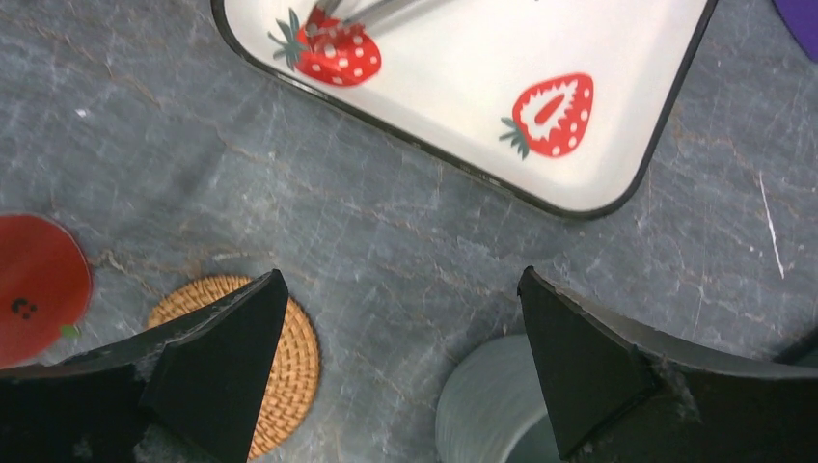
- To centre the red coaster at (43, 265), which direction would be productive to pan, right or left?
= left
- To tow the red coaster at (43, 265) further from the centre of the photo, which side of it should the rope be tied to, left or right?
= left
